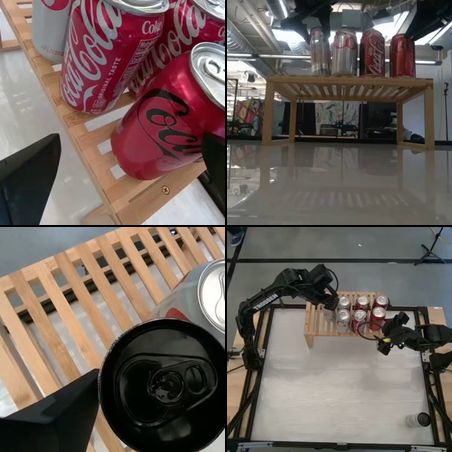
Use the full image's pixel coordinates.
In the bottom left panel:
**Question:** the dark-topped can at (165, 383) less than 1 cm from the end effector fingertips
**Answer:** Nope.

